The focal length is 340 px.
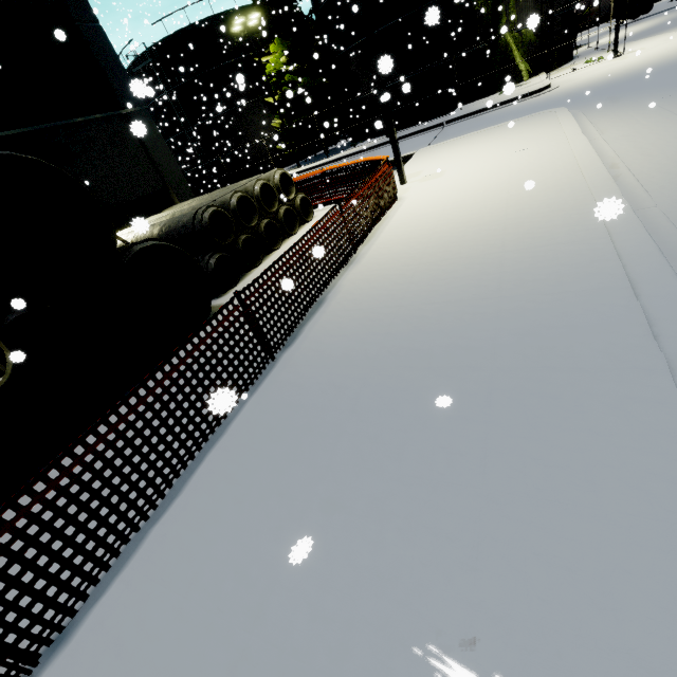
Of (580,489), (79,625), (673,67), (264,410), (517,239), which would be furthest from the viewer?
(673,67)

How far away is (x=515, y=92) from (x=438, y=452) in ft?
80.6

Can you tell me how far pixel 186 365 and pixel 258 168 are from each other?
3517 centimetres

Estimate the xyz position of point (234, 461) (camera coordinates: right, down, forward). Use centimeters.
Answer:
(-104, 123, 338)

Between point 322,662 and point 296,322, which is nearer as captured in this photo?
point 322,662

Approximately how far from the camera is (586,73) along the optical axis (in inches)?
700

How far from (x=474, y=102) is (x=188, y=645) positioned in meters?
29.2

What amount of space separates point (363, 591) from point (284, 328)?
3.38m

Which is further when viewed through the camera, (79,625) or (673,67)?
(673,67)

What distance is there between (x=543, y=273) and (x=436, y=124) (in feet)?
66.3

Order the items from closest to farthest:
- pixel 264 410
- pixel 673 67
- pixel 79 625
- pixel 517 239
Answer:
pixel 79 625 < pixel 264 410 < pixel 517 239 < pixel 673 67

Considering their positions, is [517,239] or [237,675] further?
[517,239]

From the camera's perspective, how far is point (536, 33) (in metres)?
21.9

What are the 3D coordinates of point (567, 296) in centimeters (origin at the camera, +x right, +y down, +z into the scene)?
(249, -46, 369)

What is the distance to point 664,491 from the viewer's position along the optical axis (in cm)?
200

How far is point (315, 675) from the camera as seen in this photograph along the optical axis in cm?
187

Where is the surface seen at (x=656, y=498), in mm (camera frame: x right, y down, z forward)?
(1872, 944, 1993)

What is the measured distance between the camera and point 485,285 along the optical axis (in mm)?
4422

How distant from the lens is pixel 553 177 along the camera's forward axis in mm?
6762

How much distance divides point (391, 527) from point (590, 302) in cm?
303

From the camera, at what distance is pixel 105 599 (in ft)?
8.70

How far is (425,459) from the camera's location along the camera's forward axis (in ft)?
8.84

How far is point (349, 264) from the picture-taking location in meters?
6.64
